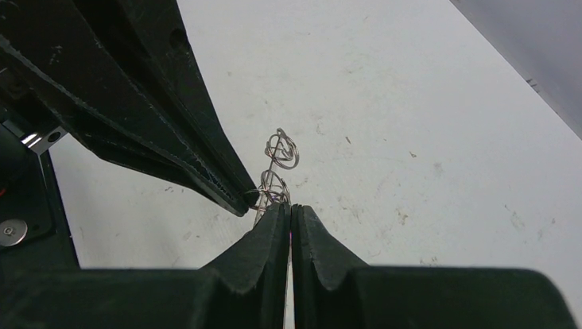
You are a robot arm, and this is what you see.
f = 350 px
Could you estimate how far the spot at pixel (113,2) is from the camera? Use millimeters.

Approximately 104 mm

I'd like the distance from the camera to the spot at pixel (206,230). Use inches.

Approximately 15.2 in

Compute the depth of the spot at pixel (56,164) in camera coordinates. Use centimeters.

Approximately 40.1 cm

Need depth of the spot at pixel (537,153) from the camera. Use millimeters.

Approximately 508 mm

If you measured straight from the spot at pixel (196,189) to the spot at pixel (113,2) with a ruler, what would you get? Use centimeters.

Approximately 8.4 cm

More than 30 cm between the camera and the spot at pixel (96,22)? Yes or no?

No

